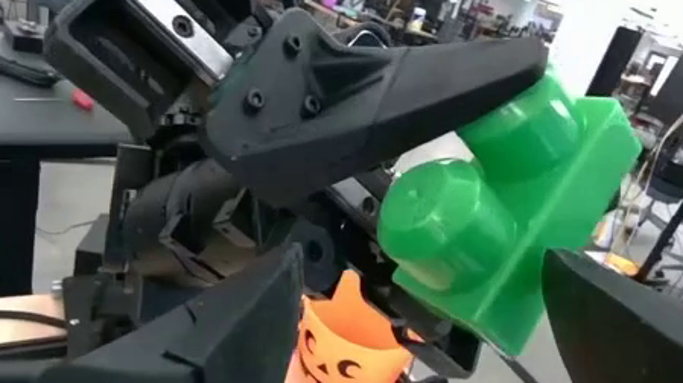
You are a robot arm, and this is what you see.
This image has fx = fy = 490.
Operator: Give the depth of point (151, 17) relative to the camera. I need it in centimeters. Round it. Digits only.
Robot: 13
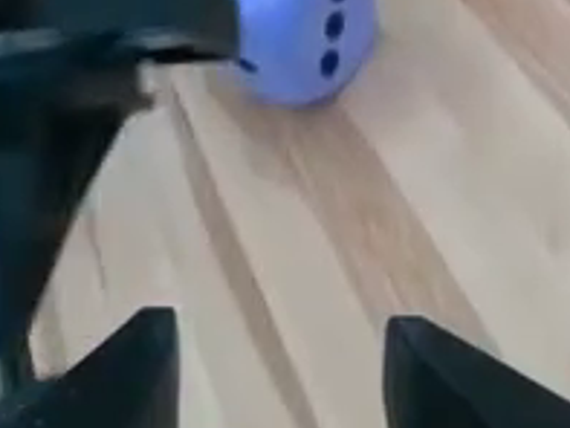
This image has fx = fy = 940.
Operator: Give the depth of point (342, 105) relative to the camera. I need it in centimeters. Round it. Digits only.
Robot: 56
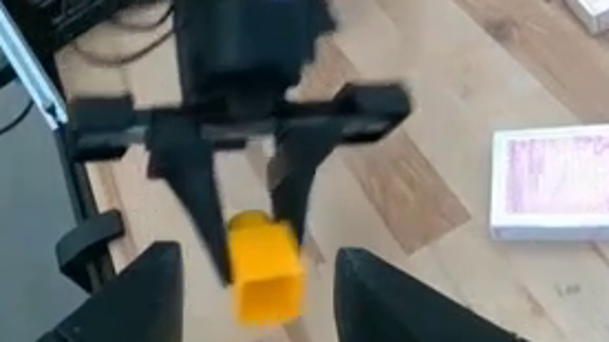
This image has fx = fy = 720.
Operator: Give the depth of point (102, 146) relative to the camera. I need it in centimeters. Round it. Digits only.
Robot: 37
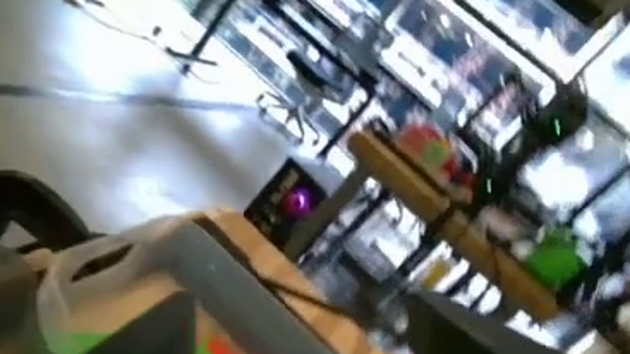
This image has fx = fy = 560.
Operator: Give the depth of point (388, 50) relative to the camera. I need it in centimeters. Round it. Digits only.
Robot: 424
